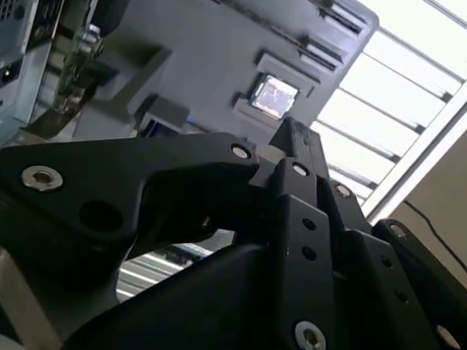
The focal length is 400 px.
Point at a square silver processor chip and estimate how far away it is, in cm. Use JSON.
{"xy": [274, 97], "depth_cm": 35.9}
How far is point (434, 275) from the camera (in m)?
0.101
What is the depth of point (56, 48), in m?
0.356
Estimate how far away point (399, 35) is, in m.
0.350
